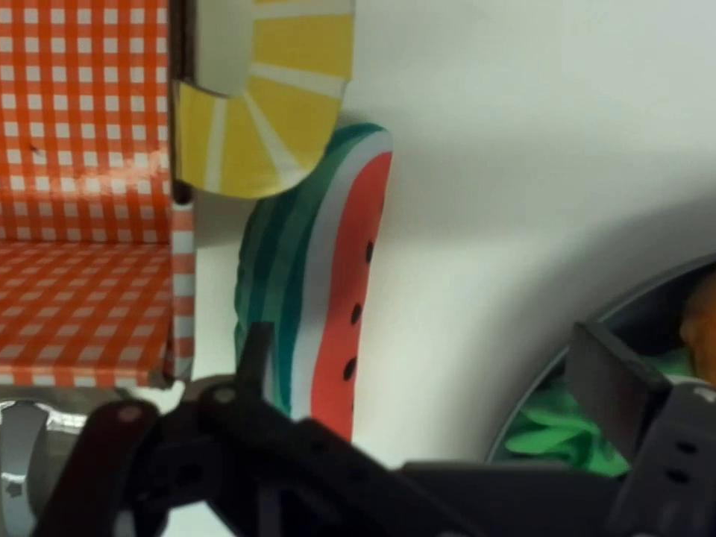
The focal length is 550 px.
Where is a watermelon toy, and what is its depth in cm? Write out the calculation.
Position in the image: (312, 224)
Edge pixels: (240, 263), (366, 282)
Size in pixels = √((366 - 240)² + (282 - 263)²) = 127 px
True size ≈ 4.5 cm
Distance from the camera = focal length · true size / size in pixels = 550 · 4.5 / 127 = 19.5 cm
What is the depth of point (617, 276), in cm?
23.3
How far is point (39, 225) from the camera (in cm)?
23.2
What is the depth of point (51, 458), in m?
0.243
